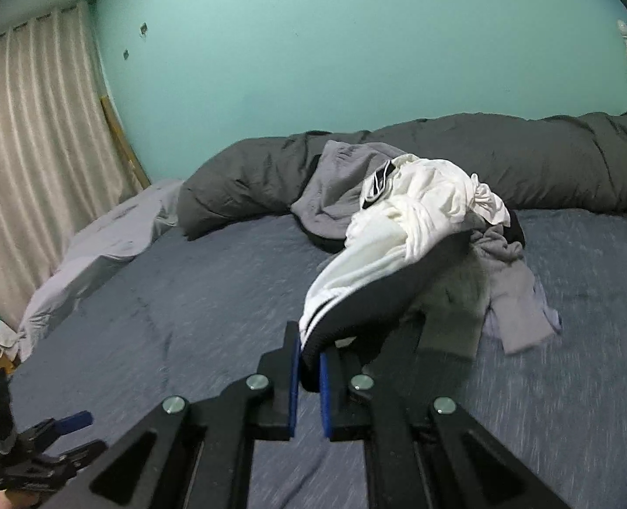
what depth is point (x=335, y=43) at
0.727m.
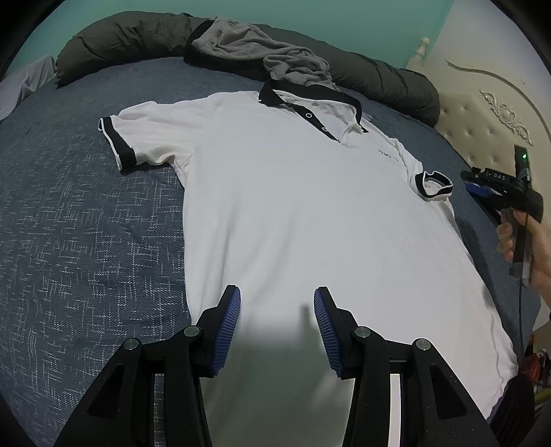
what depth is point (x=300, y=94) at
0.389m.
